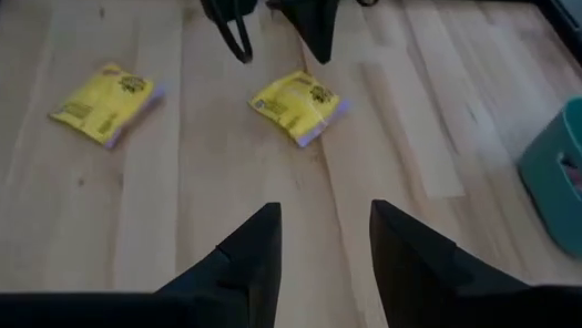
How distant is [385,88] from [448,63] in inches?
4.13

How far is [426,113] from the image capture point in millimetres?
403

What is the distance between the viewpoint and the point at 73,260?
10.63 inches

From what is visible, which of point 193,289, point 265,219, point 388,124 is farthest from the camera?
point 388,124

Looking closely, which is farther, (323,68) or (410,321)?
(323,68)

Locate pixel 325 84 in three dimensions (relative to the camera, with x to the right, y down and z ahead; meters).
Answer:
(0.038, -0.088, 0.400)

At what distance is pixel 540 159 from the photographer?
34.6 cm

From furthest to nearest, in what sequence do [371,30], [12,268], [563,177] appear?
[371,30], [563,177], [12,268]

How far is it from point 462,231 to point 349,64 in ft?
0.713

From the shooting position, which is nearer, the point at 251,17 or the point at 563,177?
the point at 563,177

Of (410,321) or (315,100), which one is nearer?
(410,321)

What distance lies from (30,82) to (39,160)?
9.2 centimetres

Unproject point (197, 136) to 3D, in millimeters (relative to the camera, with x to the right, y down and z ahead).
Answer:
(-89, -26, 341)

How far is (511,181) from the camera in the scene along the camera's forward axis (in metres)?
0.375

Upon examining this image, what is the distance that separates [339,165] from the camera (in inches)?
13.79

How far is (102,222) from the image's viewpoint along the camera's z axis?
0.288 m

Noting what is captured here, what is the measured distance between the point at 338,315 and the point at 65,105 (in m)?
0.303

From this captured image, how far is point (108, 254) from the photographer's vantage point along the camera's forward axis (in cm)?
27.6

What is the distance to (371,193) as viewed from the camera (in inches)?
13.41

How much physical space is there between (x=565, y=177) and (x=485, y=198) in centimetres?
6.8

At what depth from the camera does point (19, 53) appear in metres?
0.355

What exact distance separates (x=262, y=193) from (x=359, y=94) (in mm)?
165

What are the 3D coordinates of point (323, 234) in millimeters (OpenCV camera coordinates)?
(27, 60, 313)
